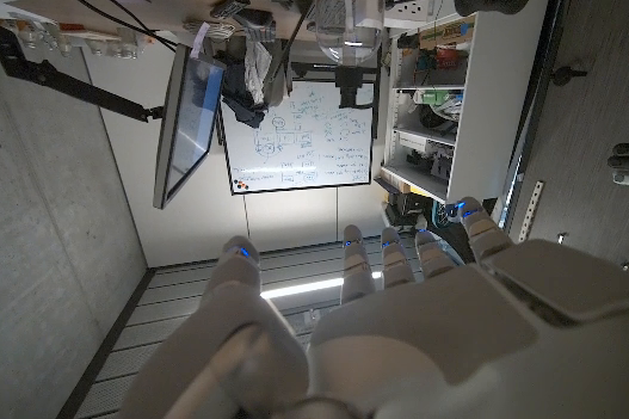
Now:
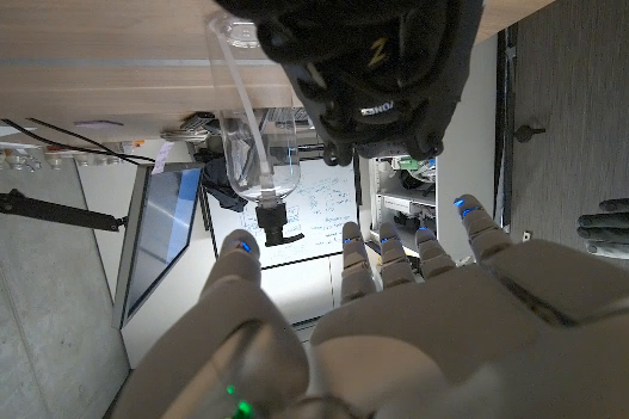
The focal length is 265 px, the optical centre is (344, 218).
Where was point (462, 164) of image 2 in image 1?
[490, 102]
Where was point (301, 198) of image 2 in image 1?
[316, 124]
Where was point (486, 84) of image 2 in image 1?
[534, 11]
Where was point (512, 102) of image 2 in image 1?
[558, 37]
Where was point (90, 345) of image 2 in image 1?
[112, 240]
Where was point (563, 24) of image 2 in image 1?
out of view
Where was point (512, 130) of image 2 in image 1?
[551, 70]
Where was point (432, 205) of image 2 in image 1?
[449, 145]
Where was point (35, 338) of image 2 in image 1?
[64, 224]
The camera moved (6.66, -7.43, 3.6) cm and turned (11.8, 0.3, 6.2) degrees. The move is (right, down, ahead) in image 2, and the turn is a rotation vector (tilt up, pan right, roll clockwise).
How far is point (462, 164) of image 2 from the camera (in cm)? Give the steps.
Same point in image 1: (490, 102)
Lens distortion: small, but non-square pixels can throw off triangulation
Estimated depth: about 161.2 cm
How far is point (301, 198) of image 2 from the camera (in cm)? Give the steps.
Same point in image 1: (316, 124)
Lens distortion: small, but non-square pixels can throw off triangulation
Estimated depth: about 217.2 cm
